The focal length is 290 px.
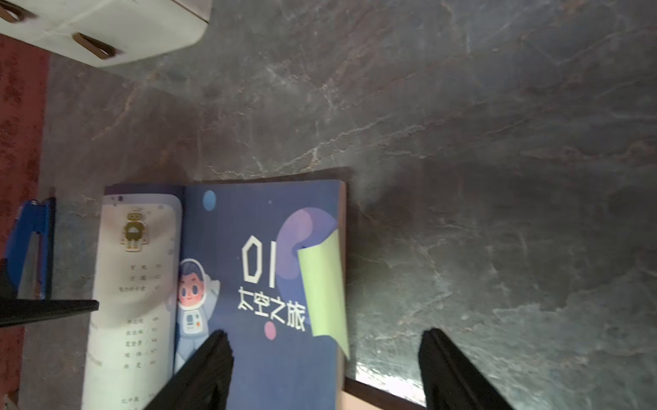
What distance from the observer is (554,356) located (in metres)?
0.143

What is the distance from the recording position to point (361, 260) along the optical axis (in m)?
0.191

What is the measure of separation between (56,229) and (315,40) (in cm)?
50.6

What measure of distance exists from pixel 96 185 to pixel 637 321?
1.718ft

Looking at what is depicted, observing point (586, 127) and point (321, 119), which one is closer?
point (586, 127)

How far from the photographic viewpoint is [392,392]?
180 mm

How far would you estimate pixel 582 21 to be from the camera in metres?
0.137

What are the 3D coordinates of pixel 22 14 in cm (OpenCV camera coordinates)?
(-29.9, -17.3, 26.2)

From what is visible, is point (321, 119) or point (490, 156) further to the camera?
point (321, 119)

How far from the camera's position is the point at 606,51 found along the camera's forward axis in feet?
0.435

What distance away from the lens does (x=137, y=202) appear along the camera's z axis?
25.6cm

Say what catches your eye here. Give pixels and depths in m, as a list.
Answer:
- green sticky note (323, 290): 0.198 m

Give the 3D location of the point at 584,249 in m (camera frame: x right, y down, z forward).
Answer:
(0.118, 0.019, 0.137)

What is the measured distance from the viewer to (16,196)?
1.709 feet

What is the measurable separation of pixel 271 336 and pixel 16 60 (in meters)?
0.711

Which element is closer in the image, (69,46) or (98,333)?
(98,333)

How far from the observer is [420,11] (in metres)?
0.175

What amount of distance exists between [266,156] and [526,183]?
17.7cm
